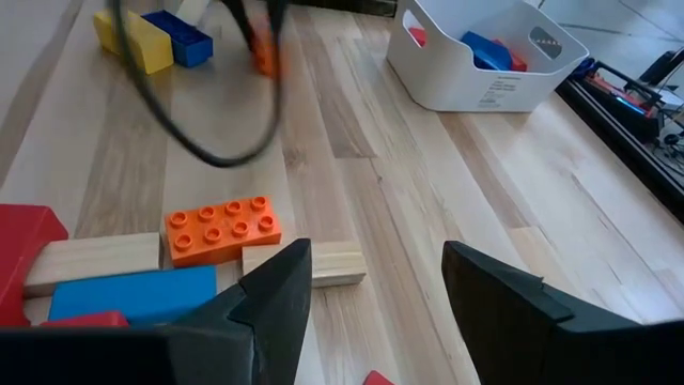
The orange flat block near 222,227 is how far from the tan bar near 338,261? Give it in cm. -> about 7.3 centimetres
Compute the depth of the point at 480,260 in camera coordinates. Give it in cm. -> about 8.6 centimetres
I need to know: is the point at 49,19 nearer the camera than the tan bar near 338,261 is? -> no
